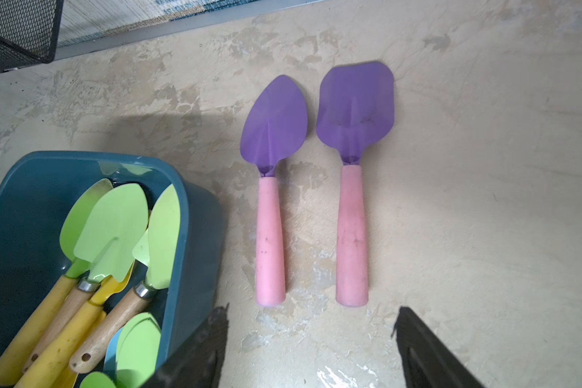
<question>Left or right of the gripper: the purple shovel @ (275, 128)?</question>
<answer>Left, that's it.</answer>
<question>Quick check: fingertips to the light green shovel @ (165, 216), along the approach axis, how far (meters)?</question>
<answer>Looks like 0.135 meters.</answer>
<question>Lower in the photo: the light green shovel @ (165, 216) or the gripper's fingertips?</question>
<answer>In the photo, the gripper's fingertips appear lower than the light green shovel @ (165, 216).</answer>
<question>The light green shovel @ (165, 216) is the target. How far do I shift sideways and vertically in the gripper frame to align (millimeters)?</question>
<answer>It's 148 millimeters to the left and 38 millimeters down in the gripper's frame.</answer>
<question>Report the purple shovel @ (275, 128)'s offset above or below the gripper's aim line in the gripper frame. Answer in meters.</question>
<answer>For the arm to point straight at the purple shovel @ (275, 128), its up/down shift in gripper coordinates is 0.038 meters up.</answer>
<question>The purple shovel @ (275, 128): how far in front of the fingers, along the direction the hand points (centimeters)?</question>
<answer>That'd be 15.7 centimeters.</answer>
